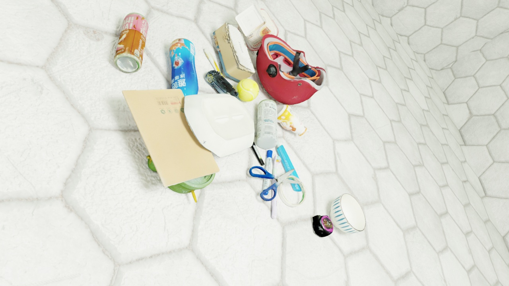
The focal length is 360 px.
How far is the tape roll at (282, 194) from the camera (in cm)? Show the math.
Edges: (291, 175), (291, 207)
Real size parallel to the image plane ≈ 8.5 cm
Size in pixels = 207 - 175 = 32 px
Depth = focal length · real size / size in pixels = 360 · 8.5 / 32 = 95.6 cm
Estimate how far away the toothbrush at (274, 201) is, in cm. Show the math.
Edges: (276, 155), (273, 218)
Real size parallel to the image plane ≈ 16.8 cm
Size in pixels = √((276 - 273)² + (218 - 155)²) = 63 px
Depth = focal length · real size / size in pixels = 360 · 16.8 / 63 = 96.0 cm
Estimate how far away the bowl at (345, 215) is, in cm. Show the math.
Edges: (347, 193), (347, 233)
Real size parallel to the image plane ≈ 11.7 cm
Size in pixels = 233 - 193 = 40 px
Depth = focal length · real size / size in pixels = 360 · 11.7 / 40 = 105.3 cm
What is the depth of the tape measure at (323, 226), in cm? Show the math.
Edges: (322, 215), (322, 237)
Real size parallel to the image plane ≈ 6.0 cm
Size in pixels = 237 - 215 = 22 px
Depth = focal length · real size / size in pixels = 360 · 6.0 / 22 = 98.2 cm
